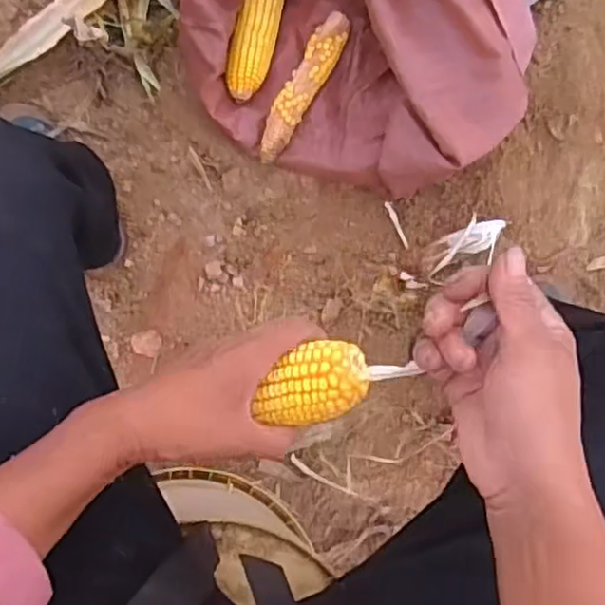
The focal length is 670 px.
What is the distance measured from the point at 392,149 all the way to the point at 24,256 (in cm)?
50.3

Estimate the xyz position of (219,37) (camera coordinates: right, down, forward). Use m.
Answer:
(-0.096, -0.308, 0.767)

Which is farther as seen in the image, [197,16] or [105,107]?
[105,107]

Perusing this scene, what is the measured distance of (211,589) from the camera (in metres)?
0.41

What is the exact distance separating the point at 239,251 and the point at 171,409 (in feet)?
1.67

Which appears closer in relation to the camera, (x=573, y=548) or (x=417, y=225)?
(x=573, y=548)

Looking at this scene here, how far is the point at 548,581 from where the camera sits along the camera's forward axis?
1.011ft

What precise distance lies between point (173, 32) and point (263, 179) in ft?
0.76

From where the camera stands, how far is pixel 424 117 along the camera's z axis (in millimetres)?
744

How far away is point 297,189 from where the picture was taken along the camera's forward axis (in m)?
0.86

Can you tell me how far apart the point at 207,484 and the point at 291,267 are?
0.940 feet

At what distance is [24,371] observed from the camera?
1.263 ft

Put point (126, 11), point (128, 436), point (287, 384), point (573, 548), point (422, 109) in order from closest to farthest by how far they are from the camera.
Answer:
point (573, 548) < point (128, 436) < point (287, 384) < point (422, 109) < point (126, 11)

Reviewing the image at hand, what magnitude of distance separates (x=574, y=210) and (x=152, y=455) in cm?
75.1

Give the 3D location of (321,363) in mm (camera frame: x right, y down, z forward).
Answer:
(11, 36, 406)

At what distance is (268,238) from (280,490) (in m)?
0.33

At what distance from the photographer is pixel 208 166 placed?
2.774 ft

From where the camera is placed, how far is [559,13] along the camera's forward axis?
0.88m

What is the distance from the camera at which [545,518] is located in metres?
0.31

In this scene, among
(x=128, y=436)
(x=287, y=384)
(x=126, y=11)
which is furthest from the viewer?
(x=126, y=11)

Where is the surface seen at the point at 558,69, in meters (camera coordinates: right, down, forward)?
(0.337, -0.306, 0.871)

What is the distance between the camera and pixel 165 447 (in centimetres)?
37.2

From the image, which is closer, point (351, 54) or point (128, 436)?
point (128, 436)
